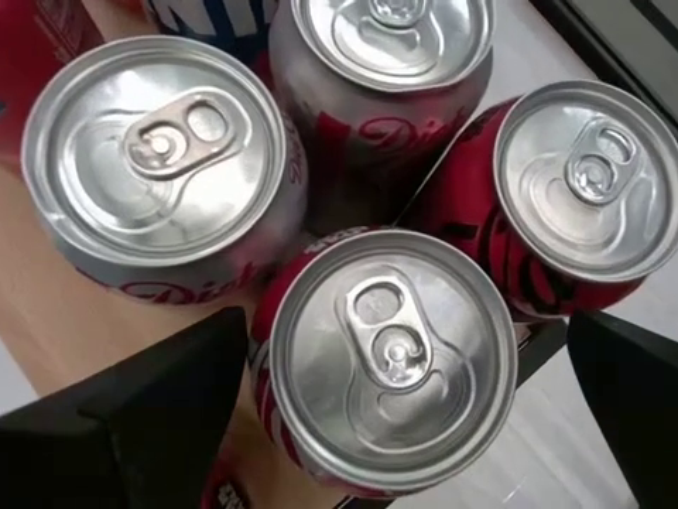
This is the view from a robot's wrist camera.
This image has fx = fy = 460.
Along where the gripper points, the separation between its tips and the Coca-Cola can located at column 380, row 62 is 1.7 cm.
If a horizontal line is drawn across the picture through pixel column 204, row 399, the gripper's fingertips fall above it.
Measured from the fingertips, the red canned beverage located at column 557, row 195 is 4.6 cm away.
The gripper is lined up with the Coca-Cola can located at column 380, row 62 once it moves 0.8 cm to the left and 6.0 cm up.
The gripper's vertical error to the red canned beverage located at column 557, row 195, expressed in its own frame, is 3.2 cm up.
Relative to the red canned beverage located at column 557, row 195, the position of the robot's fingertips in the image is lower.
